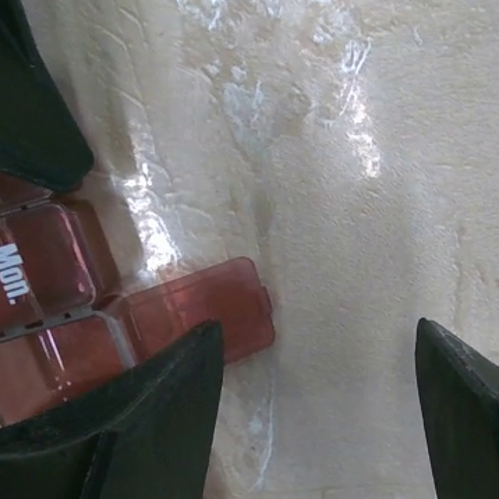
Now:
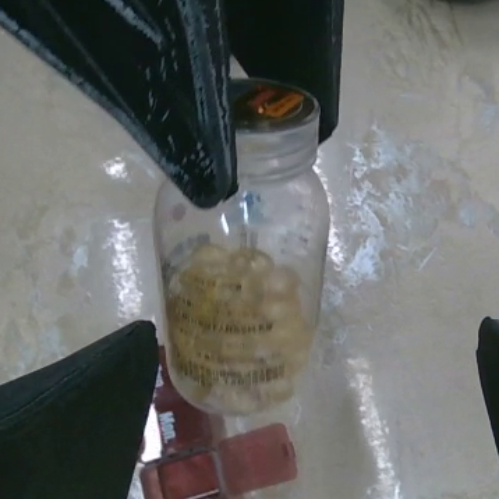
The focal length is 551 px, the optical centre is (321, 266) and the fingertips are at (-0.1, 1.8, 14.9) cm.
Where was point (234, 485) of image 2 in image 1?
[157, 354]
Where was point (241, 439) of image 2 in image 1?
[174, 288]
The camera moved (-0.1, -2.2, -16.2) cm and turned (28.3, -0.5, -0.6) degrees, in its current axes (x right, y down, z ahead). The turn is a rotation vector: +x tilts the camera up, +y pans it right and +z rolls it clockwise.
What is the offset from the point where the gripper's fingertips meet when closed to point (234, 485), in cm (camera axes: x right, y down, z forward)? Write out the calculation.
In image 1: (157, 354)
Lens distortion: small
Corrected for the turn = (157, 354) rotated by (-28.3, 0.5, 0.6) degrees = (121, 684)
Parallax in y = 684 - 485 = 199 px
Pixels from centre = 684 - 266 = 418 px
Depth = (focal length * move down - pixels from centre * move ahead) / parallax = (551 * (-2.2) - 418 * (-16.2)) / 199 = (-1212.2 - (-6771.6)) / 199 = 5559.4 / 199 = 27.9 cm
Right of the camera = (x - centre x) * depth / focal length = (234 - 321) * 27.9 / 551 = -4.4 cm
Down from the camera = (y - centre y) * depth / focal length = (485 - 266) * 27.9 / 551 = 11.1 cm
Offset = (right, down, depth) - fingertips = (-4.4, 11.1, 27.9) - (-0.1, 1.8, 14.9) = (-4.3, 9.3, 13.0) cm
Is that point where the fingertips would close? no
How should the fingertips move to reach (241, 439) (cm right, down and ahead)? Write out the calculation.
In image 1: (174, 288)
Lens distortion: small
Corrected for the turn = (174, 288) rotated by (-28.3, 0.5, 0.6) degrees = (154, 589)
Parallax in y = 589 - 439 = 150 px
Pixels from centre = 589 - 266 = 323 px
Depth = (focal length * move down - pixels from centre * move ahead) / parallax = (551 * (-2.2) - 323 * (-16.2)) / 150 = (-1212.2 - (-5232.6)) / 150 = 4020.4 / 150 = 26.8 cm
Right of the camera = (x - centre x) * depth / focal length = (241 - 321) * 26.8 / 551 = -3.9 cm
Down from the camera = (y - centre y) * depth / focal length = (439 - 266) * 26.8 / 551 = 8.4 cm
Offset = (right, down, depth) - fingertips = (-3.9, 8.4, 26.8) - (-0.1, 1.8, 14.9) = (-3.8, 6.6, 11.9) cm
Is that point where the fingertips would close? no
